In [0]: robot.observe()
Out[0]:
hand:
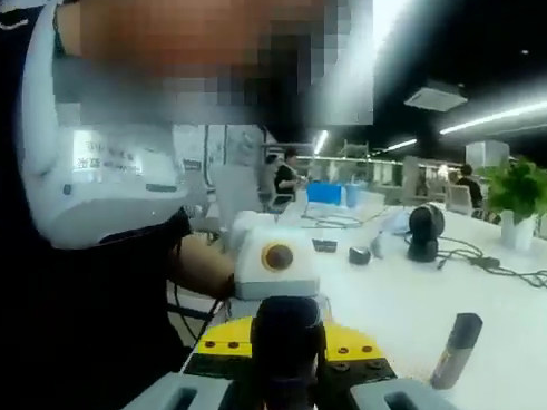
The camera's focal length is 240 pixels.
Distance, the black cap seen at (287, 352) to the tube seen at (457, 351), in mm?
166 mm.
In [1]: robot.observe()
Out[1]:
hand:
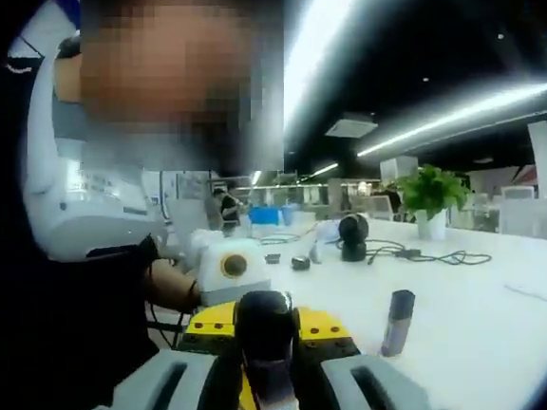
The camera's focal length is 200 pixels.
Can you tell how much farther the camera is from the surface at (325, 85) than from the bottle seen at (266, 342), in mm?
2498 mm.
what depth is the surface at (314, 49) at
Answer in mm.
1736 mm.
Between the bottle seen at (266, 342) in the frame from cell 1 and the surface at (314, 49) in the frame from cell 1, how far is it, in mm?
2516 mm.
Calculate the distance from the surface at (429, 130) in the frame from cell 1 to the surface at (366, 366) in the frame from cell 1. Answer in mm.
4671 mm.
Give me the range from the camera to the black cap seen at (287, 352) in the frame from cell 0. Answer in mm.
84 mm.
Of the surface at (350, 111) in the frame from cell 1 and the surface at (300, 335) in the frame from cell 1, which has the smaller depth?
The surface at (300, 335) in the frame from cell 1.
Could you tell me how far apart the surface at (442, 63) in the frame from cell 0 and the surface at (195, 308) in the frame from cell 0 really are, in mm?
3618 mm.
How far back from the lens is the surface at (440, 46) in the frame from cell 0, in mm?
1802 mm.
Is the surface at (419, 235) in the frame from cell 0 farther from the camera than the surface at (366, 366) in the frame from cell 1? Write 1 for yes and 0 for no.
1
